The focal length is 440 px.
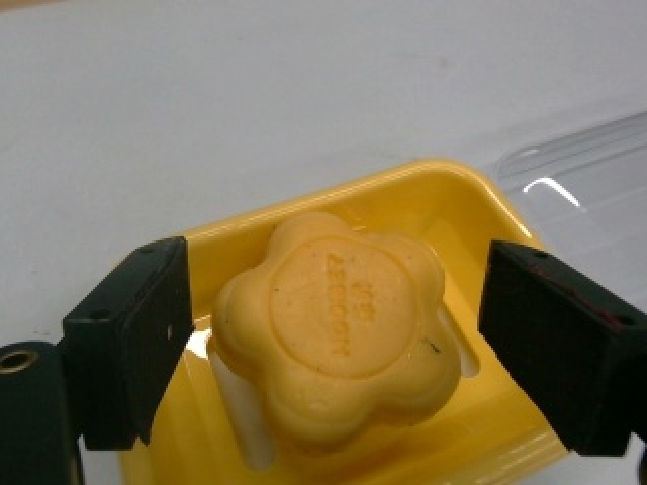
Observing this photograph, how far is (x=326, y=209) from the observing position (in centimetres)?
13.8

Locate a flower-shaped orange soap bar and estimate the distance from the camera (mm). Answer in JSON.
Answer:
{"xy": [336, 322], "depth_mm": 106}

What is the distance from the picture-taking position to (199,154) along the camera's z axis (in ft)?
0.619

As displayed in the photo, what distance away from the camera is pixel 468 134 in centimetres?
20.9

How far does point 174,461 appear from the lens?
0.387ft

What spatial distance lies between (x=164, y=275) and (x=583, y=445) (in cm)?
7.6

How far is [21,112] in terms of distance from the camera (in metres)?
0.192

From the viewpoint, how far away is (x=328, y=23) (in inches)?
9.72

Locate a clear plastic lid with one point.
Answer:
(619,190)

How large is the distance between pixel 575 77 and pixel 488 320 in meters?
0.200

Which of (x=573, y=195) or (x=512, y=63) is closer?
(x=573, y=195)

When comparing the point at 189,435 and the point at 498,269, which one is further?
the point at 189,435

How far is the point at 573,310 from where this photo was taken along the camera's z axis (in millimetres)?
75

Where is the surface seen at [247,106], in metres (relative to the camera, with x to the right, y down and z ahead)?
(-0.036, -0.065, 0.207)

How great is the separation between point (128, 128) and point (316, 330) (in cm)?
14.4

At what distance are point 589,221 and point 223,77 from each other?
0.178m

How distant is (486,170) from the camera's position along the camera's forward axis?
0.649 ft

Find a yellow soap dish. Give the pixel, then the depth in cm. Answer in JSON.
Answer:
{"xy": [429, 190], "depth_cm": 15.3}

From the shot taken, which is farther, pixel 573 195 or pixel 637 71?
pixel 637 71

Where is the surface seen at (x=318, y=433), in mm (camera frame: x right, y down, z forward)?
(-1, 42, 97)
